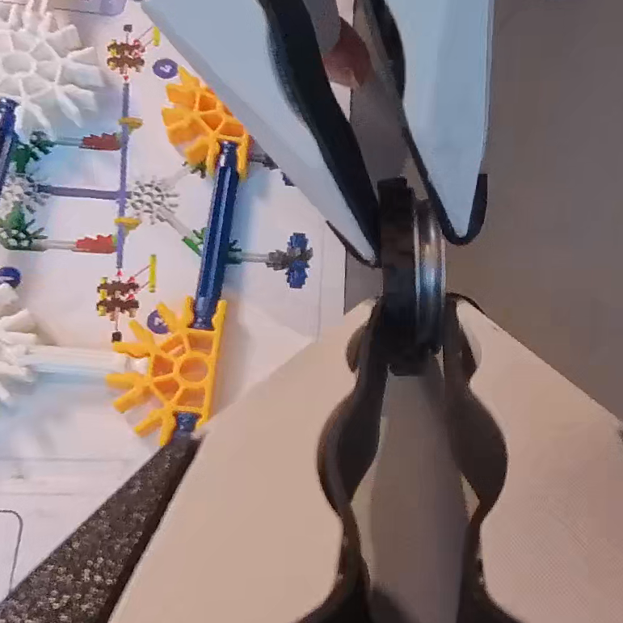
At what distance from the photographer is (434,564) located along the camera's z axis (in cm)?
14.7

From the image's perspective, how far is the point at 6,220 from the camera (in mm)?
185

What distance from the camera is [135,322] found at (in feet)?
0.542

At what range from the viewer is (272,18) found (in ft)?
0.410
